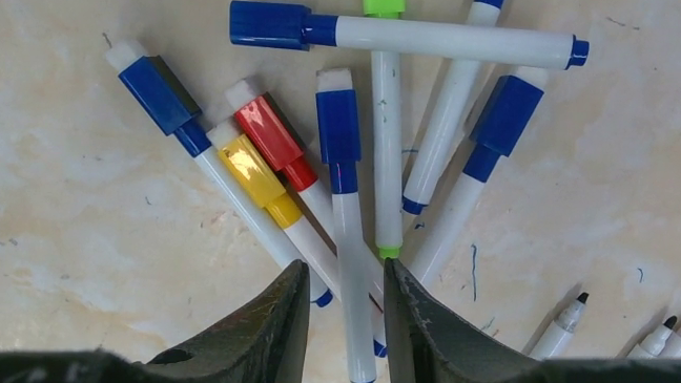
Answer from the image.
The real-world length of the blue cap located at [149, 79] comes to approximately 1.3 inches.
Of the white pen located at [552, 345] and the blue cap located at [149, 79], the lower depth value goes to the blue cap.
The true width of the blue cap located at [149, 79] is 0.5 inches.
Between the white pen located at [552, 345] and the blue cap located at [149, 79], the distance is 6.9 inches.
